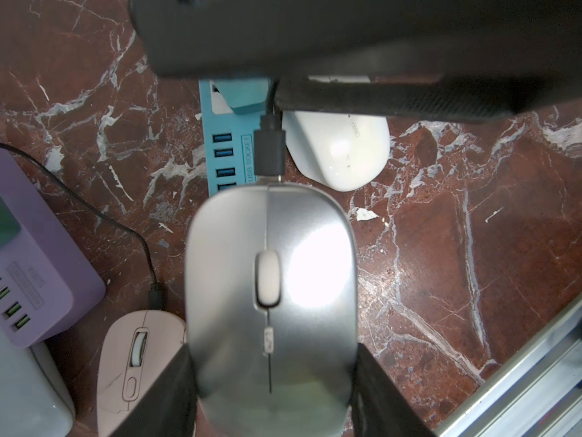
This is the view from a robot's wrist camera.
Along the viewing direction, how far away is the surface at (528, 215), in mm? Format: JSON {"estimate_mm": 207}
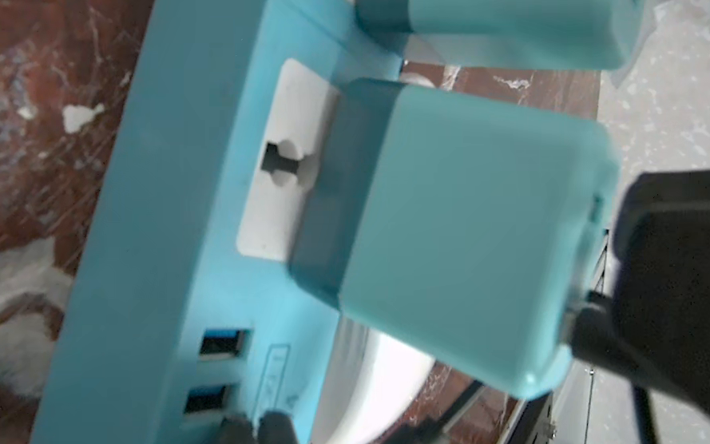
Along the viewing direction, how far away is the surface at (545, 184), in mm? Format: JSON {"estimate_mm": 85}
